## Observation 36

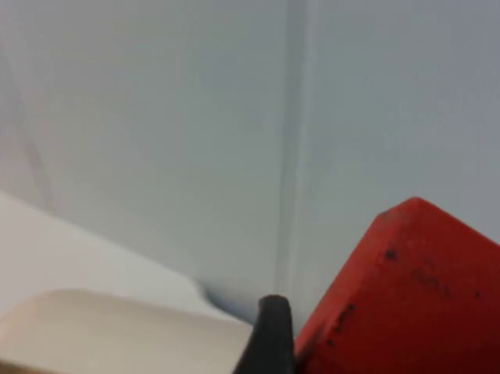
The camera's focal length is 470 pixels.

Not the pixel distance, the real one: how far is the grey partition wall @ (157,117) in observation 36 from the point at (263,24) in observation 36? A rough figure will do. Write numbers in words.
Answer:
eighteen centimetres
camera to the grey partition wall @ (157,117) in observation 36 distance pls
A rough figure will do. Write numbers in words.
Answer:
fifty-four centimetres
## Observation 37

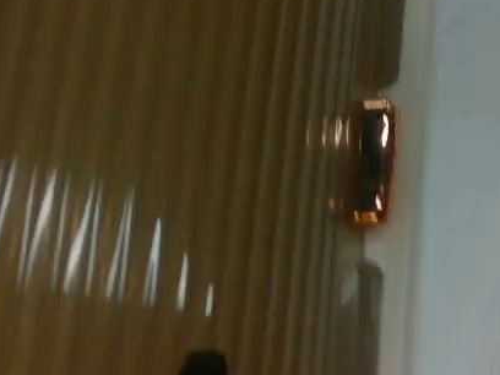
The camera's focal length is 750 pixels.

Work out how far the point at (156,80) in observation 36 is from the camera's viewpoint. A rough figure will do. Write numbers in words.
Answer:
fifty centimetres
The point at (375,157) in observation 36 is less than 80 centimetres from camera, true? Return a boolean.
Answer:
true
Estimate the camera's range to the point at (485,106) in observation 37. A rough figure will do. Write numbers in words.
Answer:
thirty-nine centimetres
